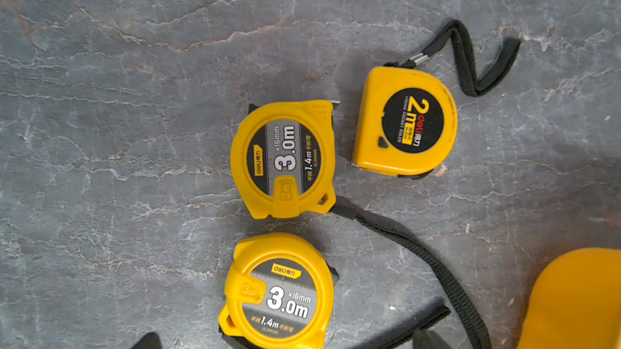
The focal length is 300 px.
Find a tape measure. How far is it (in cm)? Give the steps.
Position in the image: (278, 288)
Edge pixels: (226, 280), (332, 305)
Size in pixels = √((332 − 226)² + (305 − 280)²) = 109 px
Physical size ≈ 5.8 cm
Distance = focal length × physical size / size in pixels = 300 × 5.8 / 109 = 16.0 cm
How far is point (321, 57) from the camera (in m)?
0.193
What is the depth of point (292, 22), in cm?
19.3
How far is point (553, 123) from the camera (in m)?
0.197
